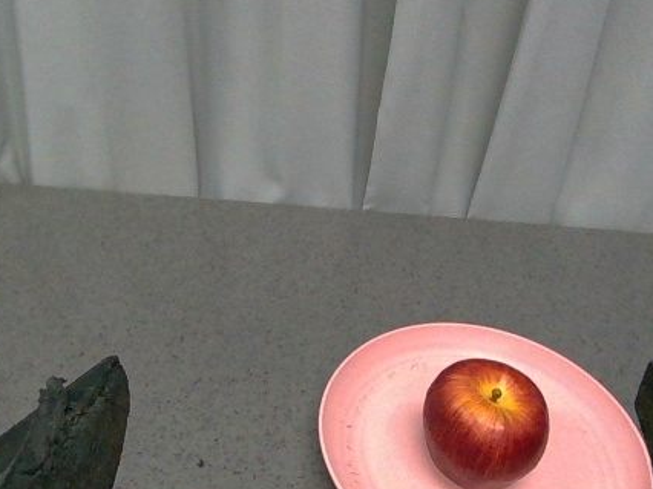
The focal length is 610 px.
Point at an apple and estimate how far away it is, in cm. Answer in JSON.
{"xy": [486, 416], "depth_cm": 37.1}
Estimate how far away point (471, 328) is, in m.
0.513
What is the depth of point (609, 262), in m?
0.675
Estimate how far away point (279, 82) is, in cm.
65.5
